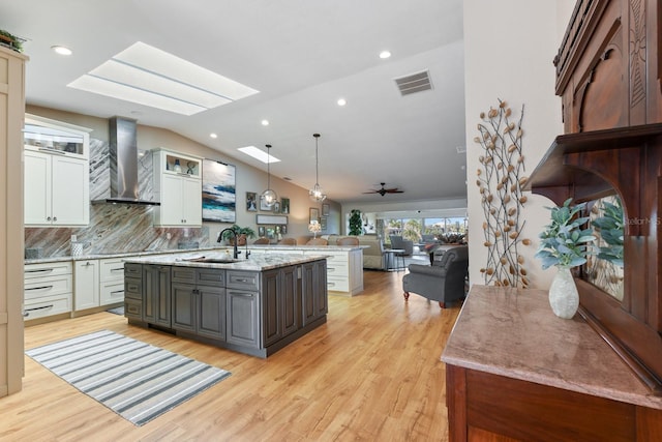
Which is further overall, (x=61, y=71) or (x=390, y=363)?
(x=61, y=71)

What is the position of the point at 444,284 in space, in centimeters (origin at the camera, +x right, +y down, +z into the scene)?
(169, 94, 439)

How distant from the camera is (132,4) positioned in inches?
102

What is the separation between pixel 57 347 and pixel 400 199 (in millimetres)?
10508

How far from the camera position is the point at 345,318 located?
160 inches

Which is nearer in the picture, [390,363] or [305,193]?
[390,363]

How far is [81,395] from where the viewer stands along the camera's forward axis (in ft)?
7.32

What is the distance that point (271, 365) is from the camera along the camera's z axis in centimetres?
267

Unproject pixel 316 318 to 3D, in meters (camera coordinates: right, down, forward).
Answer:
(-0.19, 1.20, 3.66)

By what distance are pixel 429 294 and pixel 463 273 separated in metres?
0.65

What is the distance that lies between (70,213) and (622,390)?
19.2 ft

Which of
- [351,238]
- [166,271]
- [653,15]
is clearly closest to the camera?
[653,15]

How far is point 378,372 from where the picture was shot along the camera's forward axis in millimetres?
2537

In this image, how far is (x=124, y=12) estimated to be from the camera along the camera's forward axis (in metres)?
2.68

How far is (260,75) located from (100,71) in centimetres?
207

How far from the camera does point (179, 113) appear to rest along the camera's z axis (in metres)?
5.37

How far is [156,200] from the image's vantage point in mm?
5816

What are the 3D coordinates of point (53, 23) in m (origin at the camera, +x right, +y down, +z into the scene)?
(-2.52, -1.79, 2.68)

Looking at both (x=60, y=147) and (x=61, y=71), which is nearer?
(x=61, y=71)

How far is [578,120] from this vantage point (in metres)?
1.30

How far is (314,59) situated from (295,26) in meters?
0.72

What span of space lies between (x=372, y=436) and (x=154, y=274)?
119 inches

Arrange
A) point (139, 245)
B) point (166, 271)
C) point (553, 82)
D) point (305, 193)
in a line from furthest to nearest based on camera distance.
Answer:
point (305, 193) > point (139, 245) > point (166, 271) > point (553, 82)
